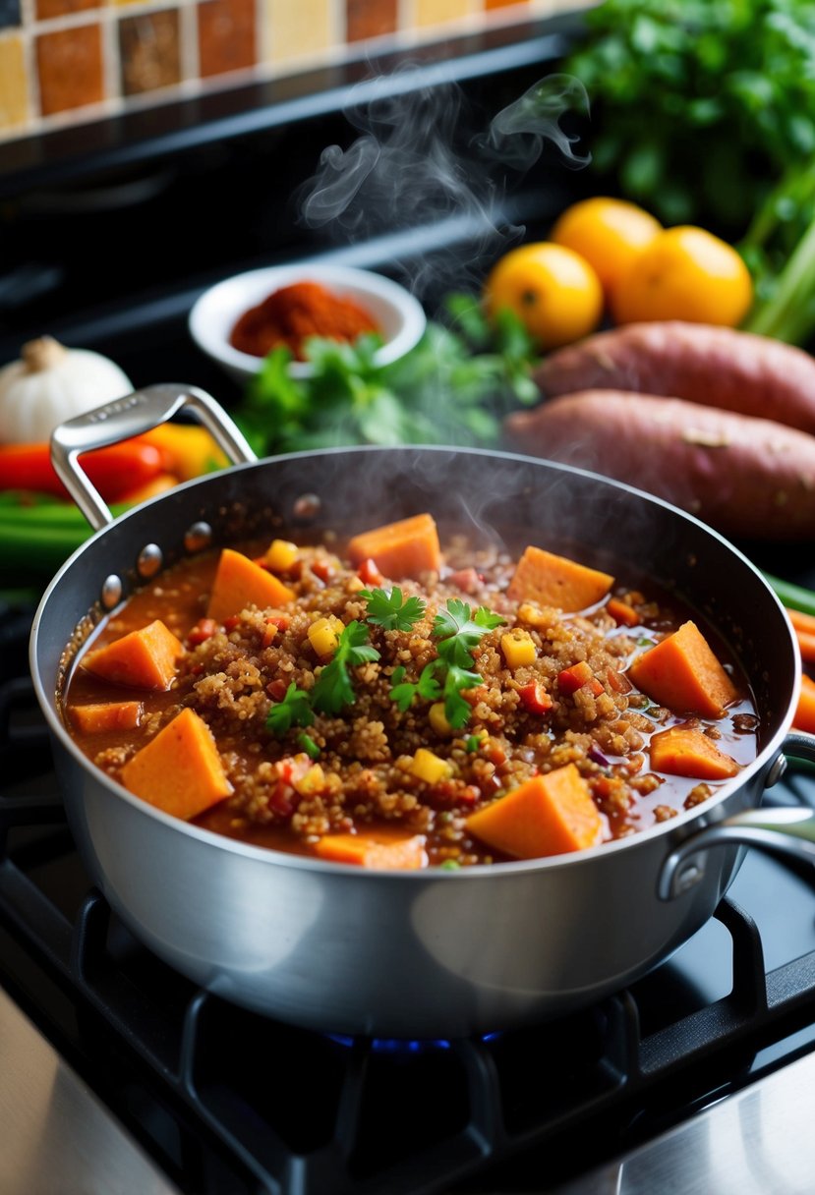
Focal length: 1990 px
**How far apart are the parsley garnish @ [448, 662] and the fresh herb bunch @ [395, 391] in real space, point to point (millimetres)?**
Around 312 millimetres.

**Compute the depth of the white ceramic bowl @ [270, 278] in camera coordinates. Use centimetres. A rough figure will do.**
The white ceramic bowl @ [270, 278] sits about 106 centimetres away.

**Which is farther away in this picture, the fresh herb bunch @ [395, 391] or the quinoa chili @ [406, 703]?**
The farther one is the fresh herb bunch.

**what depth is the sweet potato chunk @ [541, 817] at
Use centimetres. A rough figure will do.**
About 67 centimetres from the camera.

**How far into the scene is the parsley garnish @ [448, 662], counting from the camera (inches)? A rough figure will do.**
It's 28 inches away.

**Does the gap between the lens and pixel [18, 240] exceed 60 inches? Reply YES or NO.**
NO.

